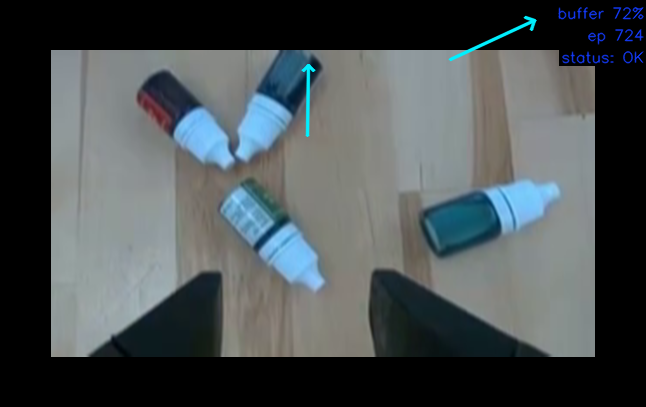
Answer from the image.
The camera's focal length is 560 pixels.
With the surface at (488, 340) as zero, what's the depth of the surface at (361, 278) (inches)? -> Close to 5.6 in.
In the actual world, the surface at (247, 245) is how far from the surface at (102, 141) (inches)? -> Straight line: 3.1 in.
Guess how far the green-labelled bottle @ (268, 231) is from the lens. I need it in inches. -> The depth is 8.1 in.
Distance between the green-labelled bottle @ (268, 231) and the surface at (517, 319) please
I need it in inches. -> That's roughly 3.8 in.
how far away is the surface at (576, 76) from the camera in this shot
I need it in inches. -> About 9.1 in from the camera.
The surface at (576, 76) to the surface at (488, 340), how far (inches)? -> About 7.3 in.
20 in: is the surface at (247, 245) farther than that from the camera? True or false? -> false
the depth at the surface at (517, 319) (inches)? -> I'd estimate 8.5 in.
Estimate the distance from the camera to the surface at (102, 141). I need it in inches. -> Around 9.2 in.
